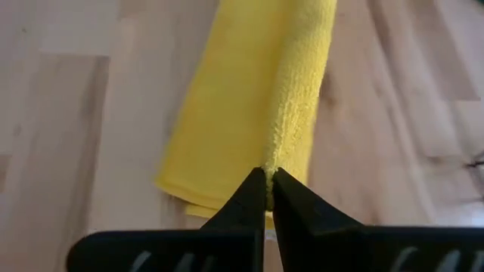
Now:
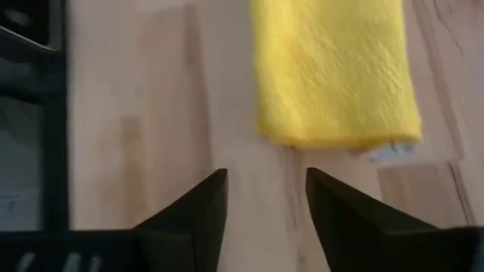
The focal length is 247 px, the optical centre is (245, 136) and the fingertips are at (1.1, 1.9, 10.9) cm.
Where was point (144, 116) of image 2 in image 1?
[17, 155]
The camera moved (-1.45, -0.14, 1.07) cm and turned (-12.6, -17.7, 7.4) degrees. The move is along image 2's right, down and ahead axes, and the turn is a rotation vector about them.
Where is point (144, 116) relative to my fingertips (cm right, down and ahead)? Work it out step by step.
Match in image 1: (17, 155)
Lens distortion: small, but there's too little parallax to triangulate reliably
Estimated depth ≈ 15.2 cm
Right of the camera = (x - centre x) × depth / focal length = (144 - 245) × 15.2 / 247 = -6.2 cm
Down from the camera = (y - centre y) × depth / focal length = (116 - 136) × 15.2 / 247 = -1.2 cm
Offset = (right, down, depth) - fingertips = (-6.2, -1.2, 15.2) - (1.1, 1.9, 10.9) = (-7.3, -3.1, 4.3) cm
Between the fingers? no
